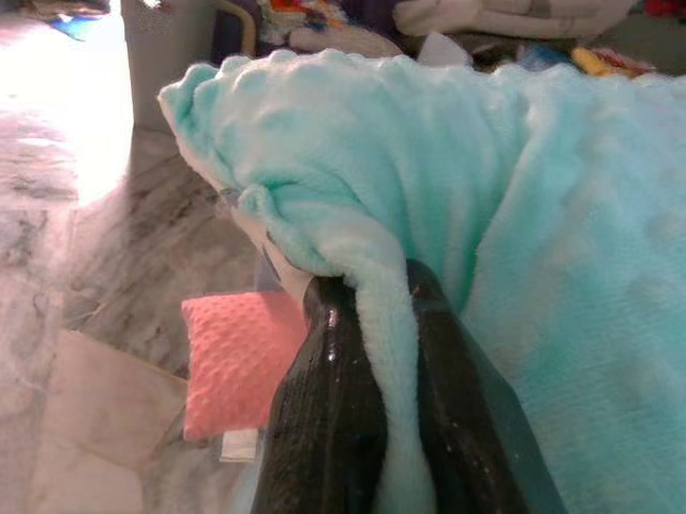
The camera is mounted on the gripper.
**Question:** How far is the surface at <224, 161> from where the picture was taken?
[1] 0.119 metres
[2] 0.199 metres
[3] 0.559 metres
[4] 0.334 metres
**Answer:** [1] 0.119 metres

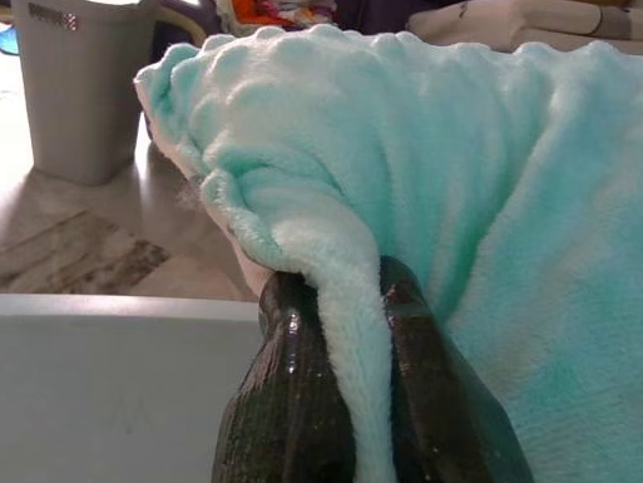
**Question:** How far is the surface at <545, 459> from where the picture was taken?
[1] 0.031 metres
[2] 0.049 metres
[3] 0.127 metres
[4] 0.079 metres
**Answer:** [4] 0.079 metres

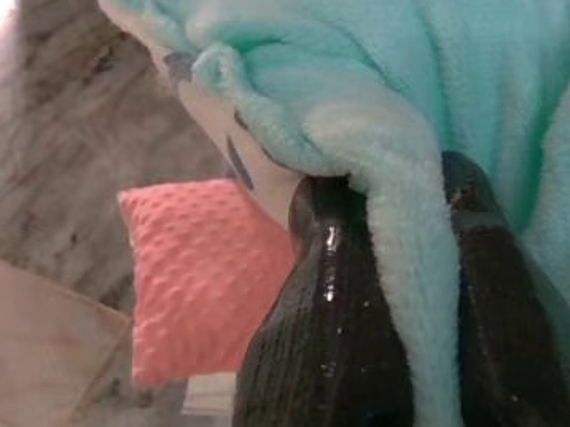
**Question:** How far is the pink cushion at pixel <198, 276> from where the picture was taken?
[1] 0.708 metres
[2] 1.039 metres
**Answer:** [1] 0.708 metres

